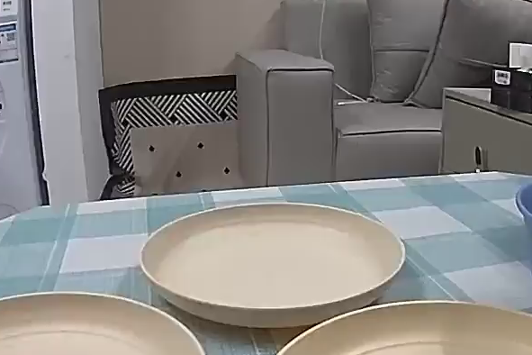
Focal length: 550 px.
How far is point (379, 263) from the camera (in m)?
0.41
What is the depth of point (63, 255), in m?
0.47
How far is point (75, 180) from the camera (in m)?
1.64
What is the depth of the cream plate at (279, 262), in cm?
40.3
